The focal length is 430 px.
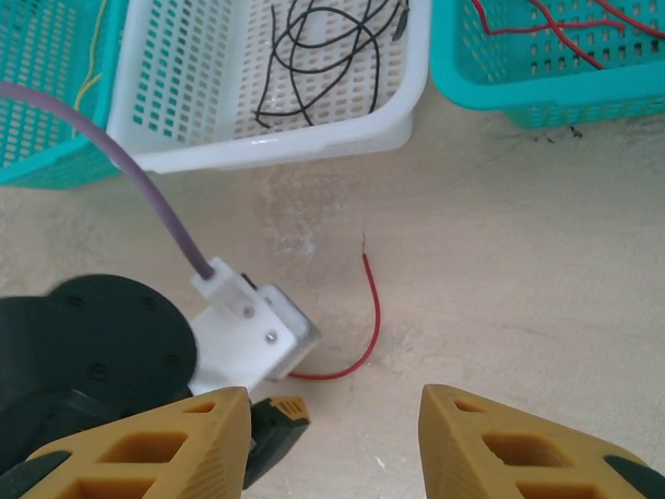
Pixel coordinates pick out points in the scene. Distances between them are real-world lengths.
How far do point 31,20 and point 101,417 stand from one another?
2.058ft

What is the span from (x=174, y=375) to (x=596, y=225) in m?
0.267

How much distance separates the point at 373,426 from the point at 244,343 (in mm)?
141

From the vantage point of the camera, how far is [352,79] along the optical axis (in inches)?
14.83

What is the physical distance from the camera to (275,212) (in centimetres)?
39.1

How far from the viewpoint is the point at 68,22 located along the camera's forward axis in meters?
0.584

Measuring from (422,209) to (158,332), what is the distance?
225 mm

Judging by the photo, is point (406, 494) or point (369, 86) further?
point (369, 86)

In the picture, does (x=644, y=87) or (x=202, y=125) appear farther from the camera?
(x=202, y=125)

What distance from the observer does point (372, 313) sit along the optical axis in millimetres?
332

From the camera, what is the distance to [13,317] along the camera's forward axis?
12.8cm

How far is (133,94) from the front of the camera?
36.1 cm

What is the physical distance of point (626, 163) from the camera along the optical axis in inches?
10.93

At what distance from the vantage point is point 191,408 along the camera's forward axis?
0.081 metres

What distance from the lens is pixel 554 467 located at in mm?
62

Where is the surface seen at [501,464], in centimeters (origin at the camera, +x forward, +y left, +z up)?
(6.2, -2.4, -3.1)

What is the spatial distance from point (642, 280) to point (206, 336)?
261mm

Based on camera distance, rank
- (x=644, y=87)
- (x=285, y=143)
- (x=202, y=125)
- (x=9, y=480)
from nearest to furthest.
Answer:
(x=9, y=480) → (x=644, y=87) → (x=285, y=143) → (x=202, y=125)

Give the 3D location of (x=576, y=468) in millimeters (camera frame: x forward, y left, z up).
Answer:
(61, -35, -31)

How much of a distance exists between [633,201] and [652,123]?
53 mm

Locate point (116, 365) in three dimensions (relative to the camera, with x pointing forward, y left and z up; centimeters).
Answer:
(14.1, 7.2, -3.8)

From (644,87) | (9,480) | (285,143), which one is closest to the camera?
(9,480)
